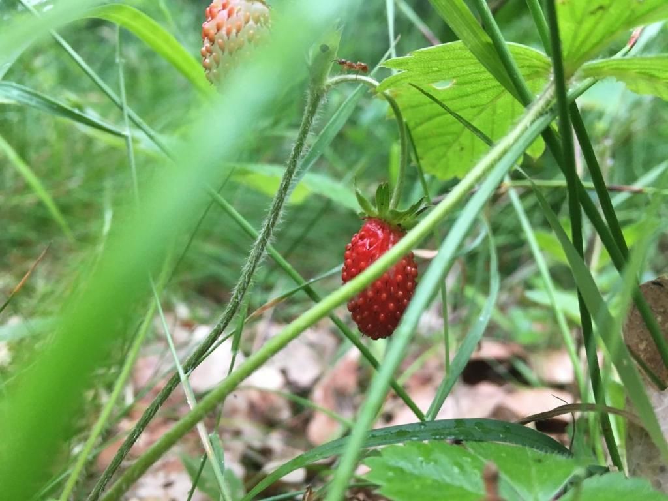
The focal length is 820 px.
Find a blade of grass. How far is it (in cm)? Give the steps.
Position in the image: (316, 300)
Endpoints: (216, 194), (422, 420)
Span in pixels = √((422 - 216)² + (420 - 194)²) = 306 px
True span ≈ 4.1 cm
Depth = focal length × true span / span in pixels = 820 × 4.1 / 306 = 11.0 cm
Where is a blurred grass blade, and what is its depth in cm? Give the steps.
Position in the image: (471, 334)
Endpoints: (434, 419), (488, 222)
Span in pixels = √((488 - 434)² + (419 - 222)²) = 204 px
True span ≈ 2.7 cm
Depth = focal length × true span / span in pixels = 820 × 2.7 / 204 = 10.9 cm
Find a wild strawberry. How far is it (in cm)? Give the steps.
Position in the image: (393, 281)
Endpoints: (378, 338), (384, 184)
Span in pixels = √((384 - 378)² + (338 - 184)²) = 154 px
True span ≈ 2.0 cm
Depth = focal length × true span / span in pixels = 820 × 2.0 / 154 = 10.6 cm
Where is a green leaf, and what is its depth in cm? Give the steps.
Position in the image: (460, 98)
Endpoints: (404, 117), (546, 81)
Span in pixels = √((546 - 404)² + (117 - 81)²) = 146 px
True span ≈ 2.0 cm
Depth = focal length × true span / span in pixels = 820 × 2.0 / 146 = 11.2 cm
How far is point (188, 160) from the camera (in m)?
0.063
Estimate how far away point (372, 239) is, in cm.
10.5
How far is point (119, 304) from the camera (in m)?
0.060
